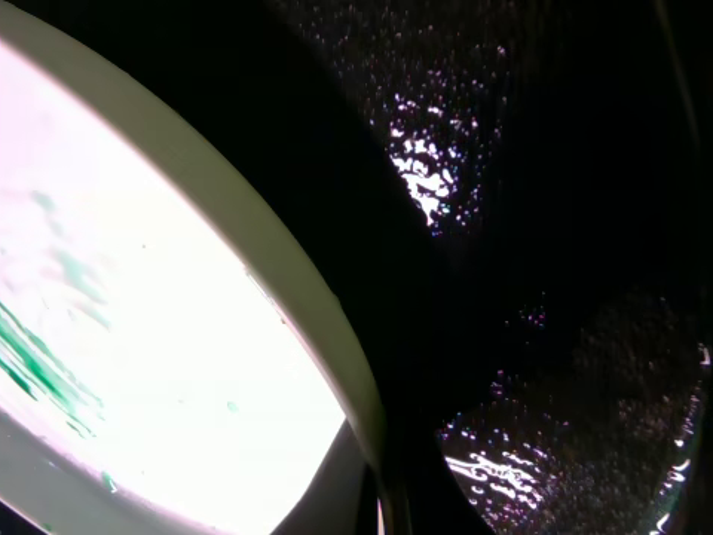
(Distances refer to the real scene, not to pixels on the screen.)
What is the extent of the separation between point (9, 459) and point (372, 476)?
0.179 m

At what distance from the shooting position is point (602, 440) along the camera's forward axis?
8.2cm

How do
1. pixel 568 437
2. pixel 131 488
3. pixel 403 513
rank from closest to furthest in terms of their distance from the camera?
pixel 403 513
pixel 568 437
pixel 131 488

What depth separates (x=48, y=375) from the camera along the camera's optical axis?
0.147 m

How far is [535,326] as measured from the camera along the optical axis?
0.076 m

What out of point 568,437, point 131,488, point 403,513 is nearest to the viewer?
point 403,513

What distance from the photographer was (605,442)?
0.270 ft

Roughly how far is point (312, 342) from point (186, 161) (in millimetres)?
33

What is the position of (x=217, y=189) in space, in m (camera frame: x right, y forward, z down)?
(-0.021, 0.072, -0.012)

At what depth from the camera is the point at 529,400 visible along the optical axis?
8.6 centimetres

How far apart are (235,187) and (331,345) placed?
1.12 inches

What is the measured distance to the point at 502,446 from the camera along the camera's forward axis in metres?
0.095

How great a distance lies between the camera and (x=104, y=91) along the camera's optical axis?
7.3 centimetres

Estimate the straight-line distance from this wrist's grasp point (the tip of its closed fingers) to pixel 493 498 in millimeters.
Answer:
31

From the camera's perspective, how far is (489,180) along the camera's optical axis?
67 millimetres

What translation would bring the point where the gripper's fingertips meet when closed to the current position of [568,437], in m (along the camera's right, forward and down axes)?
(0.035, -0.009, -0.003)

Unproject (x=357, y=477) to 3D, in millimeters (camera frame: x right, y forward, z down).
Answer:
(0, 68, 30)

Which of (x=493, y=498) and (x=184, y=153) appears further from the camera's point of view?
(x=493, y=498)

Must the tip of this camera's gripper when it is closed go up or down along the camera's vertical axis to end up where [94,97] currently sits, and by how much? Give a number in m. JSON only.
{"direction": "up", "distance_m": 0.060}

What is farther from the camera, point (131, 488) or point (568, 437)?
point (131, 488)

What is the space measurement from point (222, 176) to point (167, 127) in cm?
1.1

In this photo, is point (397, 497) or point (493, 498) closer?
point (397, 497)

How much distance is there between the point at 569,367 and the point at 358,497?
4.0cm

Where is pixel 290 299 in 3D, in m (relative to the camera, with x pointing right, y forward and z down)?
(-0.010, 0.073, 0.005)

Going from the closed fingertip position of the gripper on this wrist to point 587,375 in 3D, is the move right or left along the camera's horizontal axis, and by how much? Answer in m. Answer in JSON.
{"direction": "right", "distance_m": 0.034}

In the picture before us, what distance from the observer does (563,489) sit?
9.4 cm
